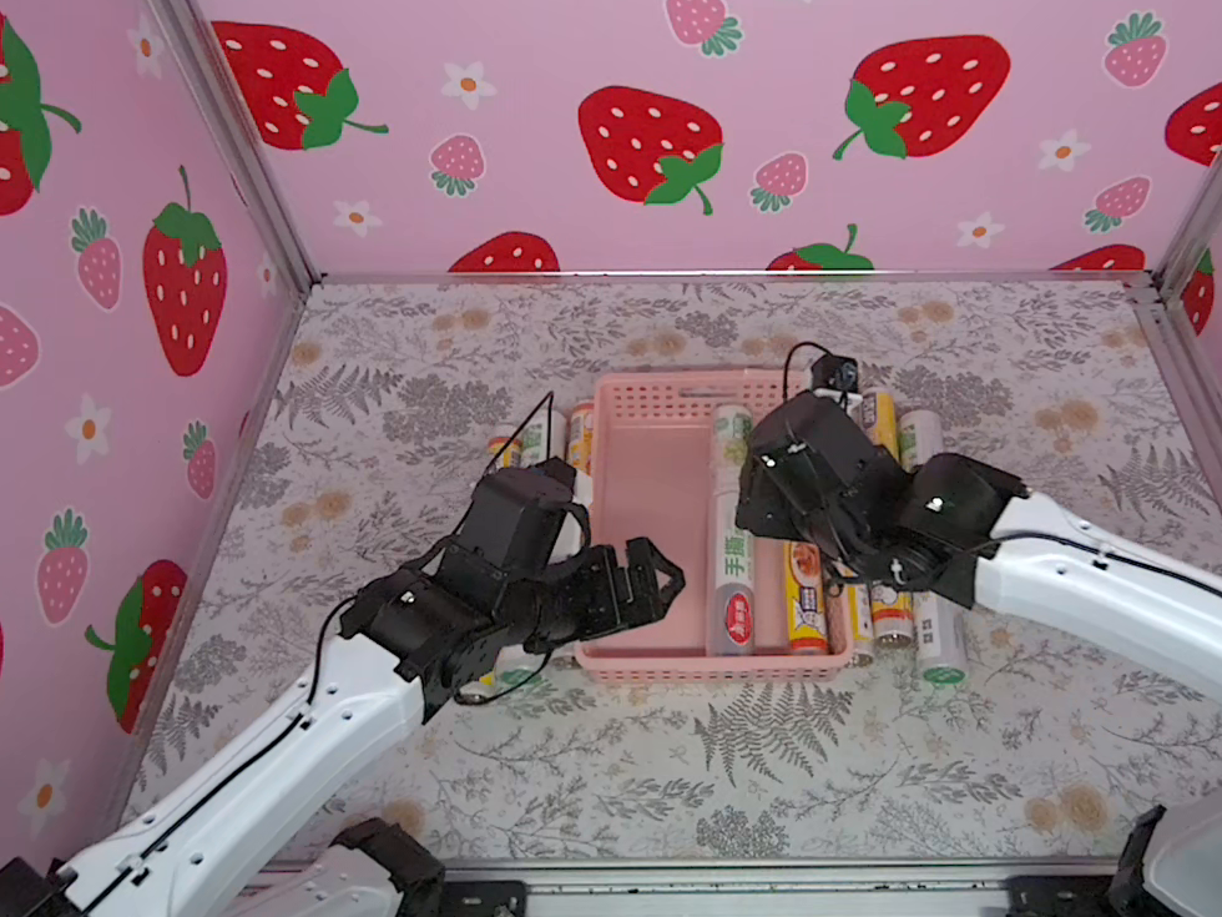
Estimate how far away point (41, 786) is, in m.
0.778
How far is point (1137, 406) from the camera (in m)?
1.107
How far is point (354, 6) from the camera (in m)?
0.960
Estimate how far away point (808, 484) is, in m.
0.593
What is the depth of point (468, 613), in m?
0.574
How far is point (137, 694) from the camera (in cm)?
89.8
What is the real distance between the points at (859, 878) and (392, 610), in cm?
49.8
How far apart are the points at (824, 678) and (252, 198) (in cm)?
87.7
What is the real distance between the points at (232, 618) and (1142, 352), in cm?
111.1
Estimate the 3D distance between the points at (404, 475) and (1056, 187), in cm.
87.9
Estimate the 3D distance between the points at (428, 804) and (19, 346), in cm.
52.5
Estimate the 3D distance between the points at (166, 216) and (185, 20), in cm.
20.4
